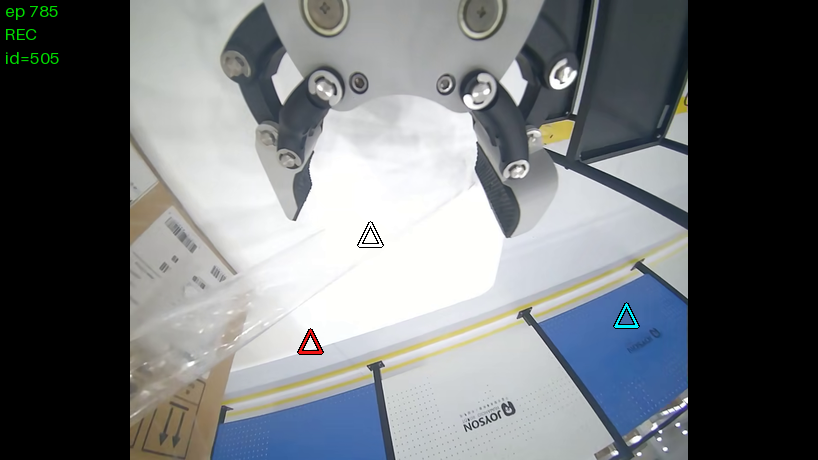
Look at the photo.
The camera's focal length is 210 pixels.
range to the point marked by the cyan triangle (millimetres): 1795
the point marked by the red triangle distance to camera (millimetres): 324
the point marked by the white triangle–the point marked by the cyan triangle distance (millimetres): 2747
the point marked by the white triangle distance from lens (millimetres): 233
